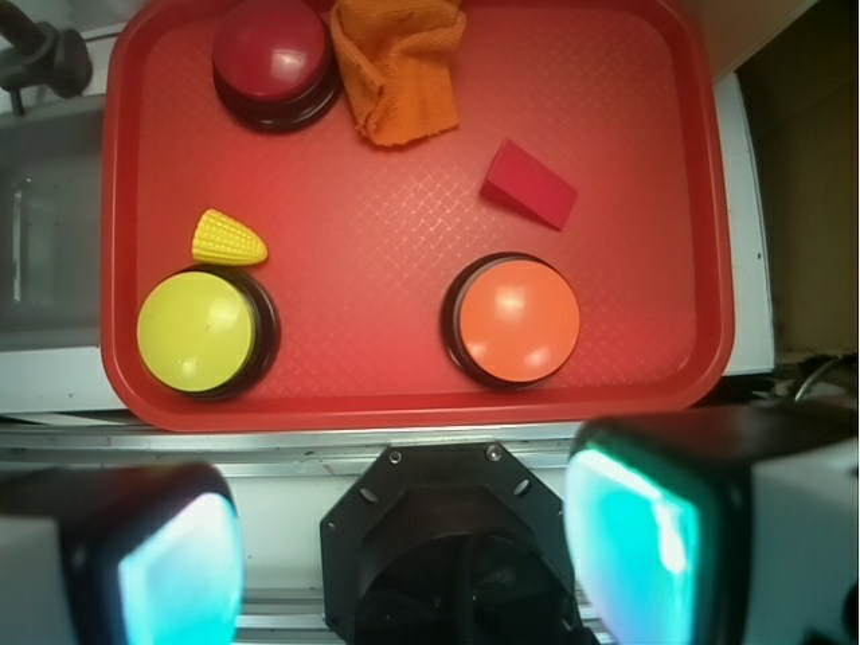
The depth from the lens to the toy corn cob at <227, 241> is 28 cm.
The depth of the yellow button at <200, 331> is 26 cm.
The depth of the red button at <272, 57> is 27 cm.
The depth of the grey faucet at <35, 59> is 27 cm.
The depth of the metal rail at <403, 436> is 29 cm.
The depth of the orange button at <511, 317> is 28 cm.
